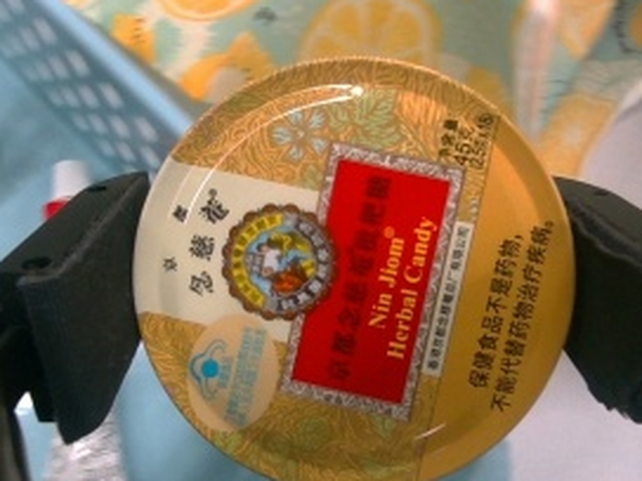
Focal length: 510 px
> depth from camera for the small red-and-white tube @ (x=86, y=477)
(Unit: mm)
157
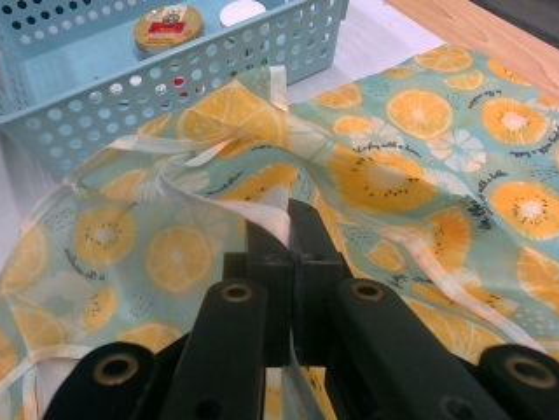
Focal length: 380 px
> depth from camera for the cream strap @ (x=264, y=214)
(Unit: mm)
112
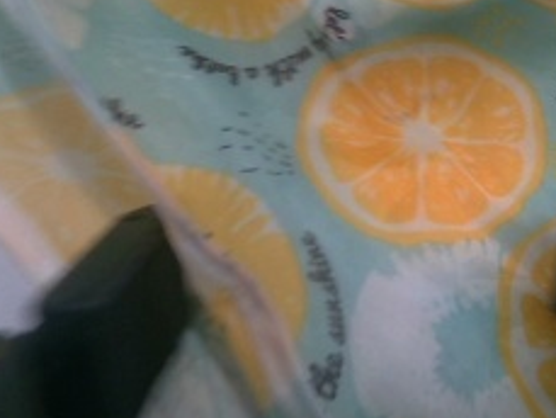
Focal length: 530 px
> depth from camera for the printed cloth @ (x=418, y=132)
(Unit: mm)
111
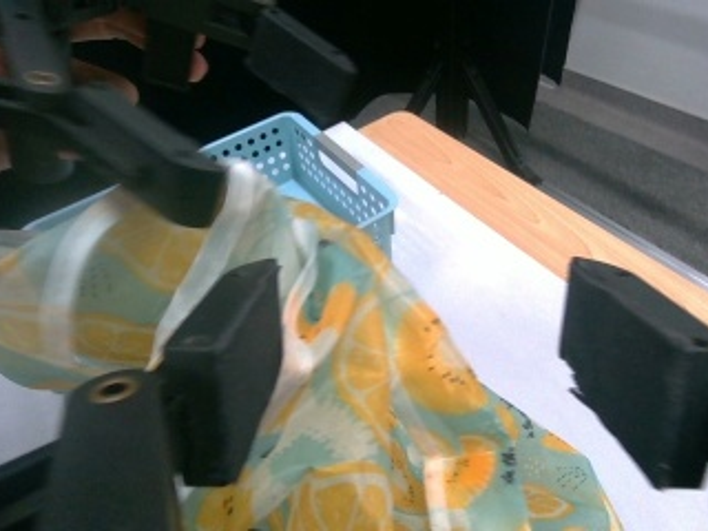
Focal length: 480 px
> depth from camera for pixel (x=642, y=63)
(Unit: mm)
1529
